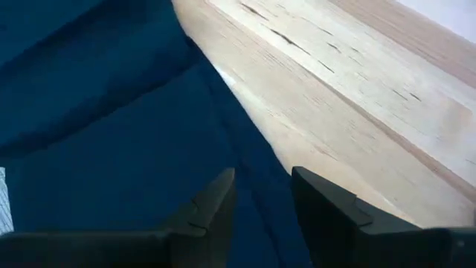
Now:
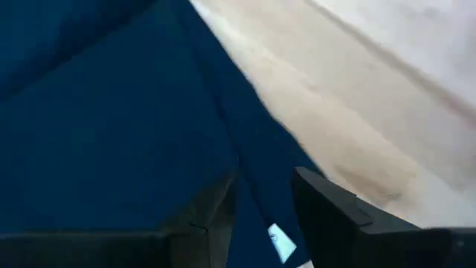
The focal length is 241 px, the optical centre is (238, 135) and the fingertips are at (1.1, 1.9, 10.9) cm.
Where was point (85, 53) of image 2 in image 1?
[124, 107]
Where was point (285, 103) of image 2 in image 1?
[297, 159]
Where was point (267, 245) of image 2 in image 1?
out of view
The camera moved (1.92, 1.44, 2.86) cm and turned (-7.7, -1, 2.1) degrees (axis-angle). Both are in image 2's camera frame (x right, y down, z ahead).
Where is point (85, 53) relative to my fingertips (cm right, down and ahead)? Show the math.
Match in image 1: (124, 107)
Lens distortion: small
Without the rotation = (124, 107) rotated by (7.7, 1, -2.1) degrees = (125, 78)
Shift in x = 125 − 85 = 40 px
Pixels from centre = 125 − 238 = -113 px
Depth = (focal length × move right − pixels from centre × move ahead) ÷ shift = (241 × 1.92 − (-113) × 2.86) ÷ 40 = (462.72 − (-323.18)) ÷ 40 = 785.9 ÷ 40 = 19.6 cm
Right of the camera ≈ -12.6 cm
Down from the camera ≈ -6.7 cm
From the fingertips = (right, down, depth) − fingertips = (-12.6, -6.7, 19.6) − (1.1, 1.9, 10.9) = (-13.7, -8.6, 8.7) cm
Between the fingers? no
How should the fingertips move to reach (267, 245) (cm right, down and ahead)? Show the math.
Match in image 1: out of view, so can't triangulate
Depth ≈ 16.1 cm
Right of the camera = (x − centre x) × depth ÷ focal length = (267 − 238) × 16.1 ÷ 241 = 1.9 cm
Down from the camera = (y − centre y) × depth ÷ focal length = (245 − 135) × 16.1 ÷ 241 = 7.3 cm
From the fingertips = (right, down, depth) − fingertips = (1.9, 7.3, 16.1) − (1.1, 1.9, 10.9) = (0.8, 5.4, 5.2) cm
Between the fingers? no
